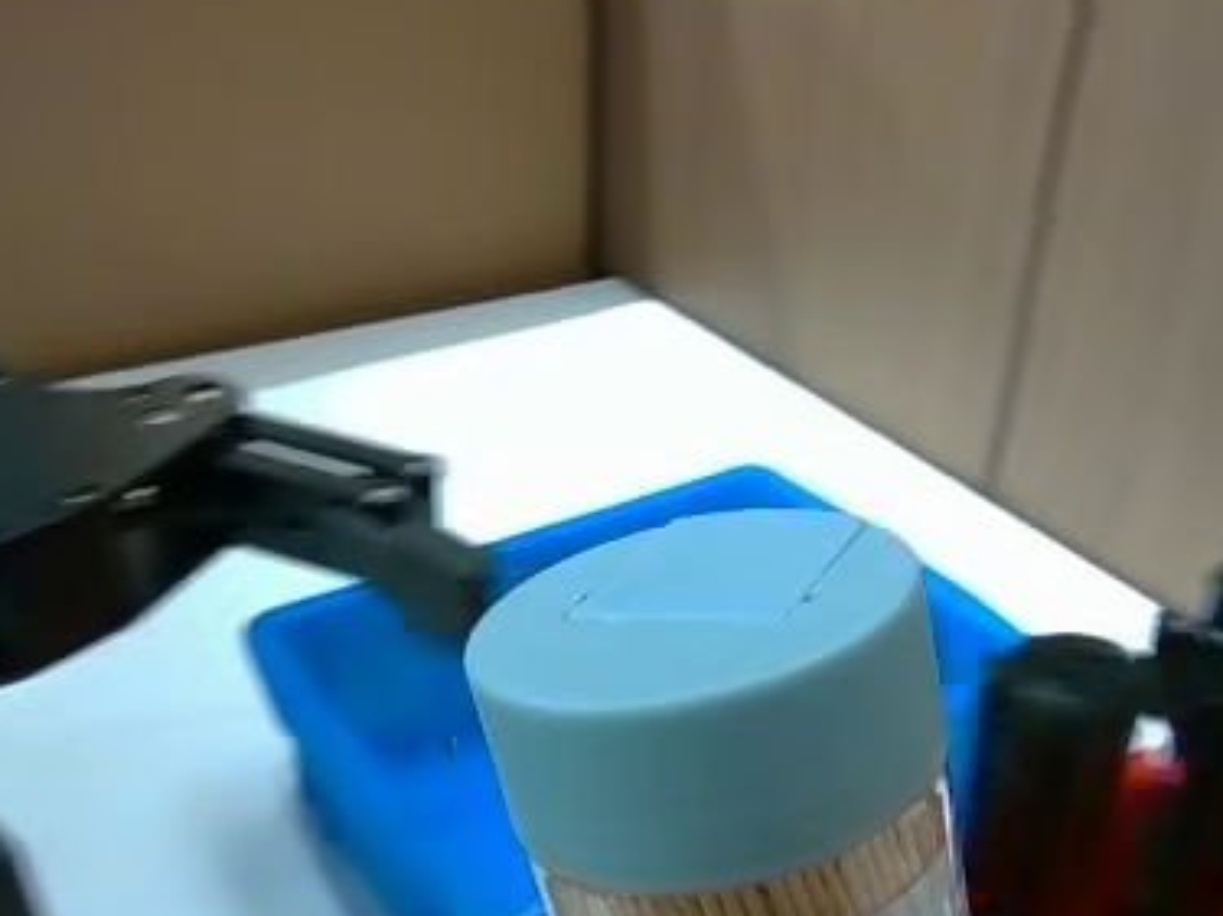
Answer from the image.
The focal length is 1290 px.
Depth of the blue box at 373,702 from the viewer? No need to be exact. 48 cm
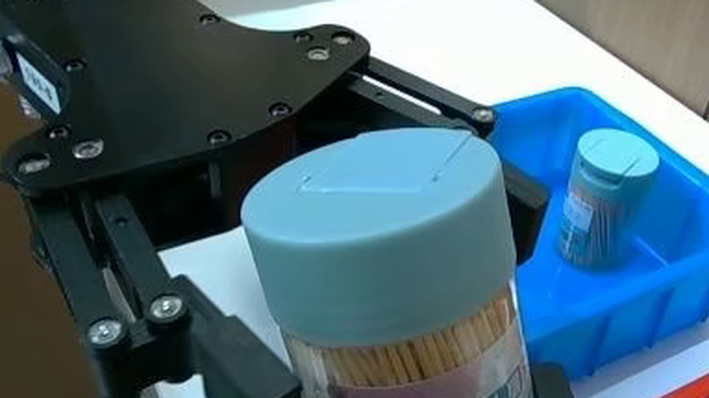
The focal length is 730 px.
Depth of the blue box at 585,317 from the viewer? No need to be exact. 35 cm
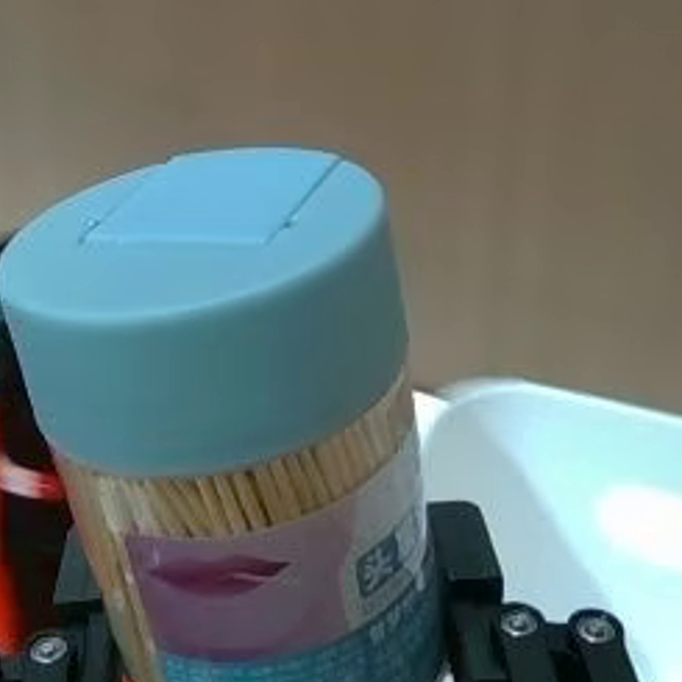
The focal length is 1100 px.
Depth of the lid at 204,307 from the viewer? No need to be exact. 11 cm
